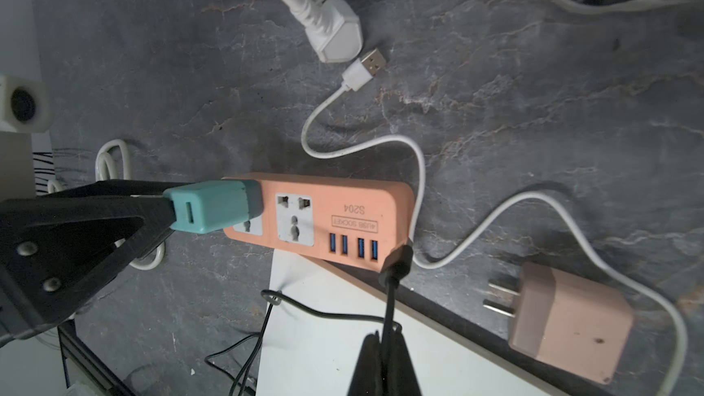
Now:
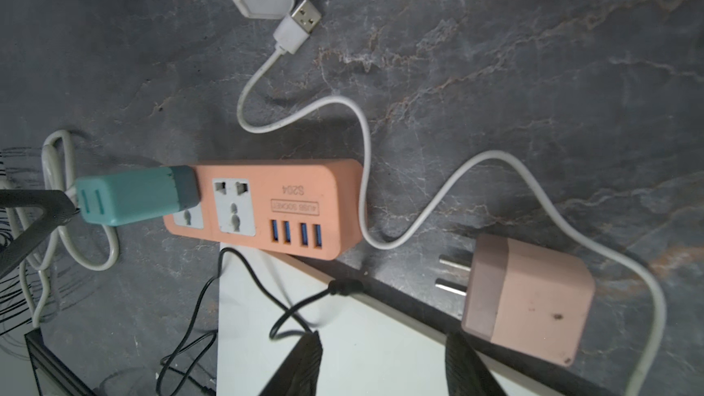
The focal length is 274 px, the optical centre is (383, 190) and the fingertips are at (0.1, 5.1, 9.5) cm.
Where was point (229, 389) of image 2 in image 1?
[272, 389]
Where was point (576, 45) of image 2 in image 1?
[620, 107]
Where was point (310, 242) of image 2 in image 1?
[366, 255]
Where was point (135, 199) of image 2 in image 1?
[218, 210]
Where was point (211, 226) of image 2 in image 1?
[270, 234]
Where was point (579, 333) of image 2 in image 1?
[618, 356]
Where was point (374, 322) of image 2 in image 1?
[422, 335]
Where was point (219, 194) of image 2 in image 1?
[280, 207]
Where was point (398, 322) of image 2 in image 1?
[444, 336]
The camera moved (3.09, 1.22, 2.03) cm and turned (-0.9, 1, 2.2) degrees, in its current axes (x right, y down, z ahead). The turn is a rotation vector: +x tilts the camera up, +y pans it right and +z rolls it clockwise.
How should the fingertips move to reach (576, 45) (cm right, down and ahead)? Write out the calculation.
In image 1: (620, 107)
Lens distortion: small
Without the rotation = (620, 107) rotated by (0.9, -1, -2.2) degrees = (610, 95)
Shift in y = 95 − 45 = 50 px
Pixels from centre = 95 − 190 = -95 px
Depth = (focal length × move down − pixels from centre × move ahead) ÷ shift = (274 × 1.22 − (-95) × 2.03) ÷ 50 = (334.28 − (-192.85)) ÷ 50 = 527.13 ÷ 50 = 10.5 cm
Right of the camera ≈ 7.4 cm
Down from the camera ≈ -5.2 cm
From the fingertips = (right, down, depth) − fingertips = (7.4, -5.2, 10.5) − (0.1, 5.1, 9.5) = (7.3, -10.3, 1.0) cm
If I closed now, would that point be between the fingertips? no
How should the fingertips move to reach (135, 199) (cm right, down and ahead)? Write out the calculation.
In image 1: (218, 210)
Lens distortion: small
Without the rotation = (218, 210) rotated by (0.9, -1, -2.2) degrees = (212, 212)
Shift in x = 212 − 135 = 77 px
Pixels from centre = 212 − 383 = -171 px
Depth = (focal length × move right − pixels from centre × move ahead) ÷ shift = (274 × 3.09 − (-171) × 2.03) ÷ 77 = (846.66 − (-347.13)) ÷ 77 = 1193.79 ÷ 77 = 15.5 cm
Right of the camera = (x − centre x) × depth ÷ focal length = (135 − 383) × 15.5 ÷ 274 = -14.0 cm
Down from the camera = (y − centre y) × depth ÷ focal length = (199 − 190) × 15.5 ÷ 274 = 0.5 cm
From the fingertips = (right, down, depth) − fingertips = (-14.0, 0.5, 15.5) − (0.1, 5.1, 9.5) = (-14.1, -4.6, 6.0) cm
If I closed now, would that point be between the fingertips? no
